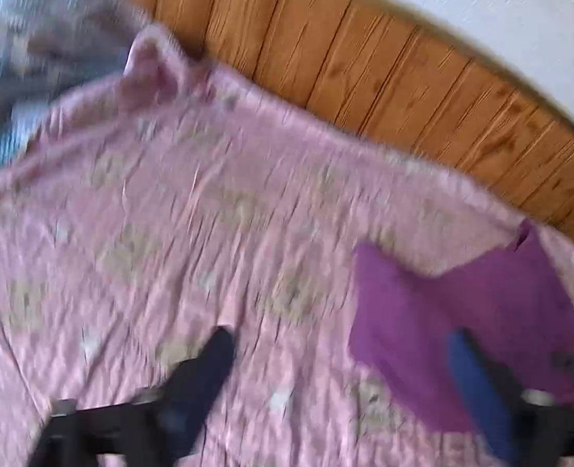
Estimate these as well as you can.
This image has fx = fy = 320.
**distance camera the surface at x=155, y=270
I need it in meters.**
It's about 0.320 m away.

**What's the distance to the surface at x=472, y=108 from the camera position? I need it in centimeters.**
Its depth is about 37.2 cm.

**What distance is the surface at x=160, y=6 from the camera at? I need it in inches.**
About 14.4 in from the camera.

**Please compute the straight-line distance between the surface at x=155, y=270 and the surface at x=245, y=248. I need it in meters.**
Just about 0.107 m.

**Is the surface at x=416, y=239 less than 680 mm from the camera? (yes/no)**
Yes

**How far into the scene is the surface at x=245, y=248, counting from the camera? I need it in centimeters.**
That's 36.9 cm.

